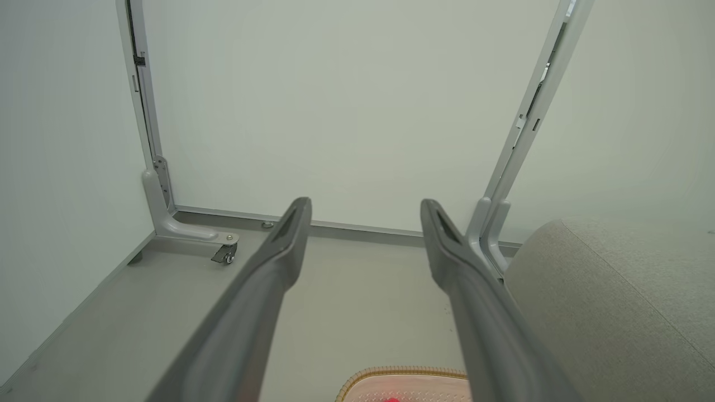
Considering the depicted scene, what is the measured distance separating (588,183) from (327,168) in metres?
0.818

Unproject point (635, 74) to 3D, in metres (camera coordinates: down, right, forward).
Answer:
(-0.316, 0.743, 0.687)

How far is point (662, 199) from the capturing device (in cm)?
87.9

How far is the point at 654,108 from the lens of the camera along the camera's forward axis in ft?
2.396

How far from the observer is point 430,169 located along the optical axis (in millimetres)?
803

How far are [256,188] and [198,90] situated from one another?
296mm

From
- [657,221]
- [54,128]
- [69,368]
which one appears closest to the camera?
[54,128]

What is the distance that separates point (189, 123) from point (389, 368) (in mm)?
730

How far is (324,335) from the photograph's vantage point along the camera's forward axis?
2.047ft

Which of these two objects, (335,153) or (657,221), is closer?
(335,153)

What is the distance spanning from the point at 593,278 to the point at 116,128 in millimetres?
954

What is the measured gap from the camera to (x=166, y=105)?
0.682m

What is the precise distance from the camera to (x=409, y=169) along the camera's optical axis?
80.0 cm

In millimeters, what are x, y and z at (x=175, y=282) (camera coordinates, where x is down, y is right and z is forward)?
(229, -464, 681)

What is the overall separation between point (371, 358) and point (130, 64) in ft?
2.633

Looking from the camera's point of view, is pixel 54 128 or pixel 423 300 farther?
pixel 423 300

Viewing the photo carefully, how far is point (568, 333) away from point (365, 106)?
0.646 metres

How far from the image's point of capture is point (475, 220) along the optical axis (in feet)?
2.892

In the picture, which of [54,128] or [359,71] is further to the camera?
[359,71]

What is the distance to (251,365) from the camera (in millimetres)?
57

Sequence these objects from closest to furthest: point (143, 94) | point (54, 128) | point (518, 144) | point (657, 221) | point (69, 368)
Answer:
point (54, 128) → point (69, 368) → point (143, 94) → point (518, 144) → point (657, 221)

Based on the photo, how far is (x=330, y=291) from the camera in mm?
733

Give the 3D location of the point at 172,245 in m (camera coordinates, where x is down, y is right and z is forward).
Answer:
(0.151, -0.527, 0.764)
